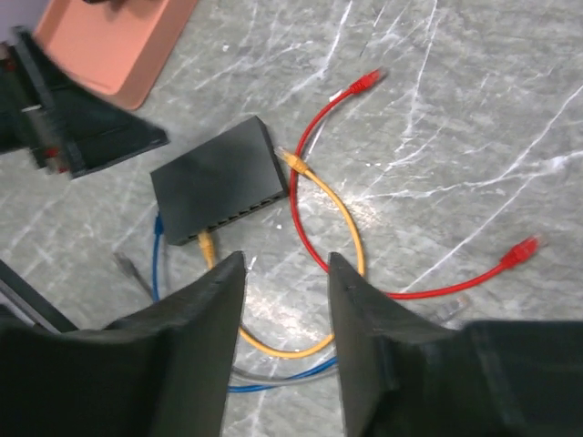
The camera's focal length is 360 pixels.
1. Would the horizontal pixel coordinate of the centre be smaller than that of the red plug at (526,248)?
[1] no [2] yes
[2]
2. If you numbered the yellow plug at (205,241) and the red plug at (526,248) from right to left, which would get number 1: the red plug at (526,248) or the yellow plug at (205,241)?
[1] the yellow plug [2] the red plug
[2]
